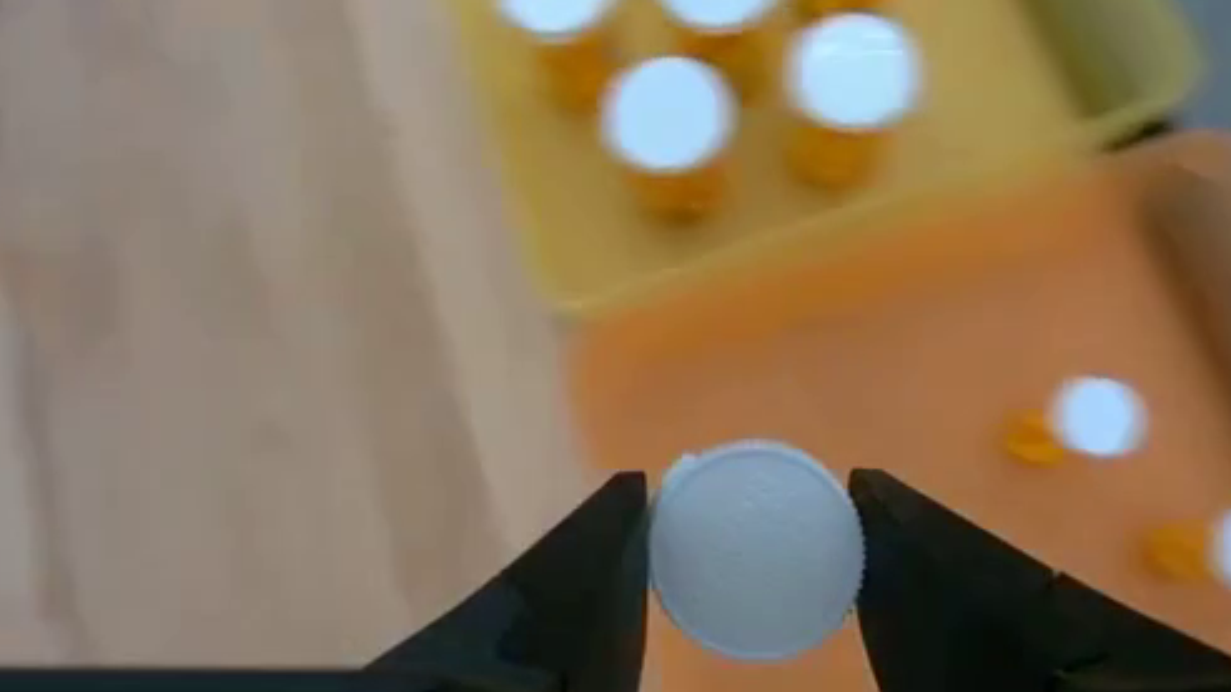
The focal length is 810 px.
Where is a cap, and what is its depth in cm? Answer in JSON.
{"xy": [753, 512], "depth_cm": 9.7}
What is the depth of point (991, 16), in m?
0.36
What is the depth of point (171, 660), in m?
0.33
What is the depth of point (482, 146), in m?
0.37
